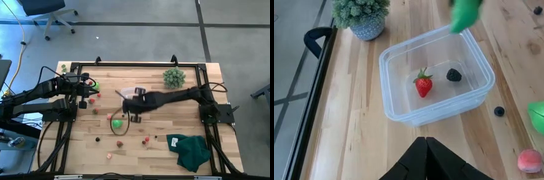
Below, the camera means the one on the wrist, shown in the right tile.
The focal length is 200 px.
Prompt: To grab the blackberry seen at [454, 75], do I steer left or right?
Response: Right.

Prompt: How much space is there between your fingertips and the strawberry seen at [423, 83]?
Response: 26.0 cm.

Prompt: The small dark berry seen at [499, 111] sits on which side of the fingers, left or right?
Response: Right.

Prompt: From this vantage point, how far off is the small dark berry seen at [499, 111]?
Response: 30.9 cm.

